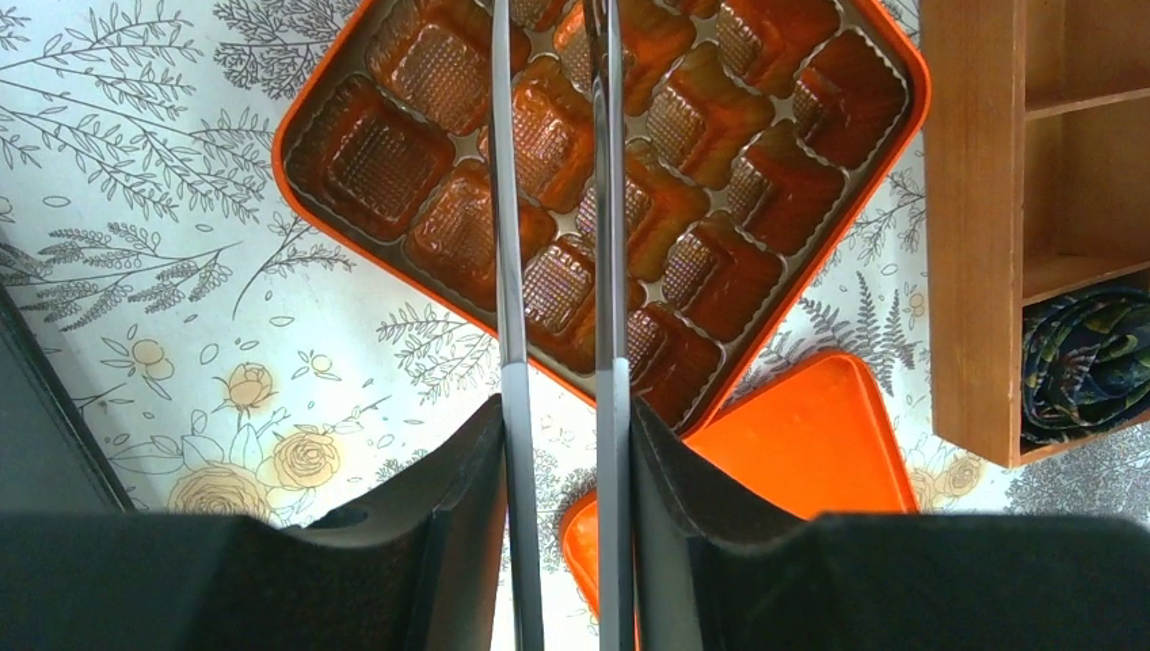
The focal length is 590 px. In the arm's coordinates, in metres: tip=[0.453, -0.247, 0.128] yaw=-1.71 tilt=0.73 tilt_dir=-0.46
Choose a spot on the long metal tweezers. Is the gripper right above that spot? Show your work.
Long metal tweezers: at (509, 328)
Spot straight below the gripper: (524, 354)
Gap right in the picture ≈ -0.017 m
Gap up in the picture ≈ 0.023 m
Picture right, in the arm's axes = (cos(yaw), sin(yaw)) = (cos(-1.71), sin(-1.71)) = (-0.139, -0.990)
Picture up, in the arm's axes = (-sin(yaw), cos(yaw)) = (0.990, -0.139)
Move = gap right × picture right + gap up × picture up = -0.017 × (-0.139, -0.990) + 0.023 × (0.990, -0.139) = (0.025, 0.014) m
New position = tip + move = (0.453, -0.247) + (0.025, 0.014) = (0.478, -0.233) m
Distance to move = √(0.025² + 0.014²) = 0.029 m
Lined up (within 0.02 m)? 0.029 ≥ 0.02, so no
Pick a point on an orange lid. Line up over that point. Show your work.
Orange lid: at (800, 441)
Spot straight below the gripper: (524, 354)
Gap right in the picture ≈ 0.160 m
Gap up in the picture ≈ -0.068 m
Picture right, in the arm's axes = (cos(yaw), sin(yaw)) = (cos(-1.71), sin(-1.71)) = (-0.139, -0.990)
Picture up, in the arm's axes = (-sin(yaw), cos(yaw)) = (0.990, -0.139)
Move = gap right × picture right + gap up × picture up = 0.160 × (-0.139, -0.990) + (-0.068) × (0.990, -0.139) = (-0.090, -0.149) m
New position = tip + move = (0.453, -0.247) + (-0.090, -0.149) = (0.363, -0.396) m
Distance to move = √((-0.090)² + (-0.149)²) = 0.174 m
Lined up already (within 0.02 m)? 0.174 ≥ 0.02, so no
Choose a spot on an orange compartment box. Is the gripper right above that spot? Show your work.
Orange compartment box: at (776, 87)
Spot straight below the gripper: (524, 354)
Gap right in the picture ≈ 0.103 m
Gap up in the picture ≈ 0.098 m
Picture right, in the arm's axes = (cos(yaw), sin(yaw)) = (cos(-1.71), sin(-1.71)) = (-0.139, -0.990)
Picture up, in the arm's axes = (-sin(yaw), cos(yaw)) = (0.990, -0.139)
Move = gap right × picture right + gap up × picture up = 0.103 × (-0.139, -0.990) + 0.098 × (0.990, -0.139) = (0.083, -0.116) m
New position = tip + move = (0.453, -0.247) + (0.083, -0.116) = (0.536, -0.363) m
Distance to move = √(0.083² + (-0.116)²) = 0.143 m
Lined up (within 0.02 m)? 0.143 ≥ 0.02, so no
